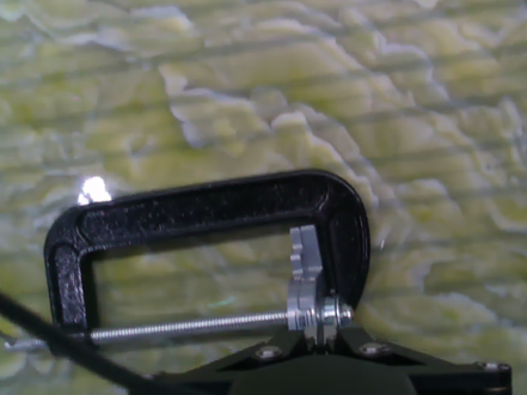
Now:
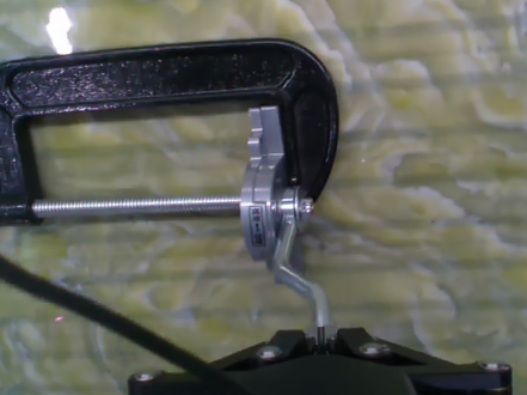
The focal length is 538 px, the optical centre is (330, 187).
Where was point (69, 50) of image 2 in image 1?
[133, 192]
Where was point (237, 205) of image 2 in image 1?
[280, 319]
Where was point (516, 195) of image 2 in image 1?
out of view
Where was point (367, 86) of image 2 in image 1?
[392, 204]
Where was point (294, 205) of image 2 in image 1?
[336, 312]
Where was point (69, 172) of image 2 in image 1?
[125, 301]
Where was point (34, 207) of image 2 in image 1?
[92, 335]
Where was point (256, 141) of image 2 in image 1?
[297, 257]
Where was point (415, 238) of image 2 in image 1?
[451, 346]
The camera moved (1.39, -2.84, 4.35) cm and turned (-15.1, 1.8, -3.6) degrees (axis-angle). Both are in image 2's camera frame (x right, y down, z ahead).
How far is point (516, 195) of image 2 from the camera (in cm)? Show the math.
Match in image 1: out of view, so can't triangulate
Depth: about 44.4 cm
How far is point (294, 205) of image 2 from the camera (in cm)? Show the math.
Match in image 1: (336, 312)
Lens distortion: small
Corrected for the turn = (336, 312) rotated by (15.1, -1.8, 3.6) degrees = (316, 168)
Disparity in y = 168 - 205 = -37 px
Pixels from centre = 168 - 187 = -19 px
Depth = (focal length * move down - pixels from centre * move ahead) / disparity = (538 * (-2.84) - (-19) * 4.35) / (-37) = (-1527.92 - (-82.65)) / (-37) = -1445.27 / (-37) = 39.1 cm
